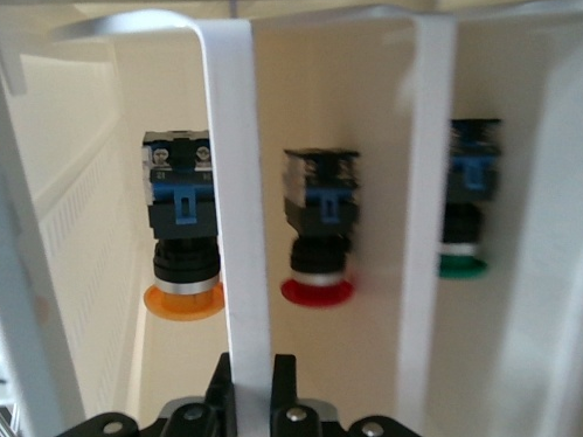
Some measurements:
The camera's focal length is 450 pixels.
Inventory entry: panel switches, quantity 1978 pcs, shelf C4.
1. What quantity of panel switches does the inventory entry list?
1978 pcs
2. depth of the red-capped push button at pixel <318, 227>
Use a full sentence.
The distance from the camera to the red-capped push button at pixel <318, 227> is 221 millimetres.
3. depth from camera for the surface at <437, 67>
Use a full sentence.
The distance between the camera and the surface at <437, 67> comes out to 141 millimetres.
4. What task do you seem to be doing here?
Picking or sorting push-button switches
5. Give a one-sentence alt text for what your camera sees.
Three push-button switches with orange, red and green caps sit in separate pale compartments in front of a black gripper.
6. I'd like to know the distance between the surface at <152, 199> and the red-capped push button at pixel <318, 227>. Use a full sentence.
As the crow flies, the surface at <152, 199> to the red-capped push button at pixel <318, 227> is 79 millimetres.
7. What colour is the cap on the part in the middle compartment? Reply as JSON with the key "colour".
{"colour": "red"}
